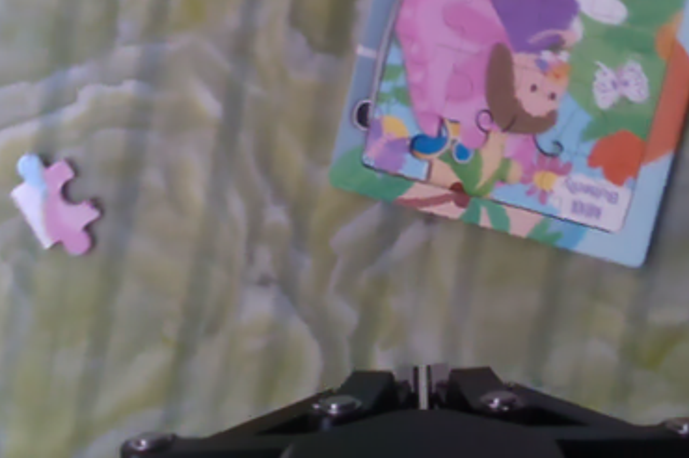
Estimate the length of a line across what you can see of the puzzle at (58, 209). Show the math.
Actual size ~ 5.2 cm
Opposite edges: (25, 155), (84, 252)
Size in the image = sqrt((84 - 25)**2 + (252 - 155)**2) = 114 px
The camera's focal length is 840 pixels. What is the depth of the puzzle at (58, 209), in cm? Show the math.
Distance from the camera = focal length * actual size / size in the image = 840 * 5.2 / 114 = 38.3 cm
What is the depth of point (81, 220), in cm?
38.5
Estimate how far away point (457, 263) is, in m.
0.39
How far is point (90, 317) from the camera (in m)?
0.39
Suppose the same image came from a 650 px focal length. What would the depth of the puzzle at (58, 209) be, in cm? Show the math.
Distance from the camera = focal length * actual size / size in the image = 650 * 5.2 / 114 = 29.6 cm
